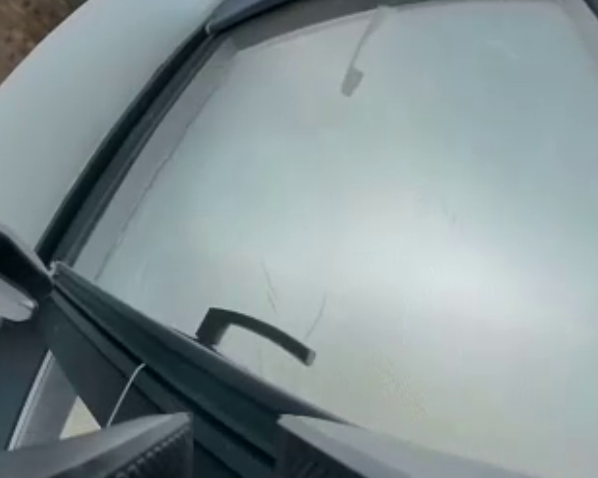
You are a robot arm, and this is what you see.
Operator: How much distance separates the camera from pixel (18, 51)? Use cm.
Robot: The depth is 91.2 cm.
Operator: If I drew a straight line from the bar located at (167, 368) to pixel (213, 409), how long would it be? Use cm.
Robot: Roughly 6.2 cm.
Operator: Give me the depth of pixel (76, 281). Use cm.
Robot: Depth: 35.1 cm.
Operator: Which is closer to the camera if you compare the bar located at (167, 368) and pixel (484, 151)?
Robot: The nearer one is the bar located at (167, 368).
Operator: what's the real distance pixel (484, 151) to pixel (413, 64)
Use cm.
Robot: Approximately 19.9 cm.
